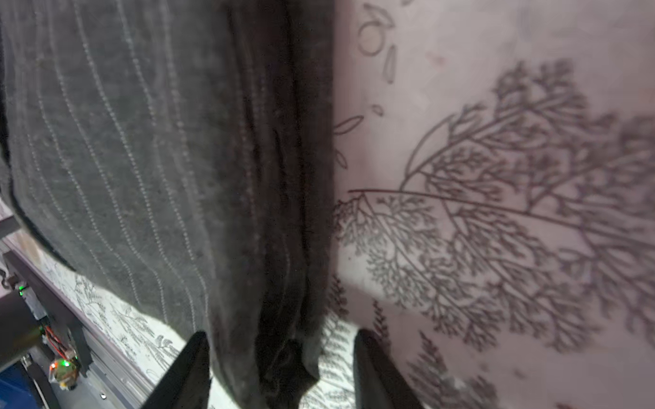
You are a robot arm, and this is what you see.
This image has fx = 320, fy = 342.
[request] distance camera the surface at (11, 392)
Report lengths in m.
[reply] Approximately 0.571 meters.
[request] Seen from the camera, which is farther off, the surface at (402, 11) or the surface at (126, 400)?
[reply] The surface at (126, 400).
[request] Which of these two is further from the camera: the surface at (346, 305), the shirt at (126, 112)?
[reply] The surface at (346, 305).
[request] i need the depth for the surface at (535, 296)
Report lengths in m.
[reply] Approximately 0.073 meters.
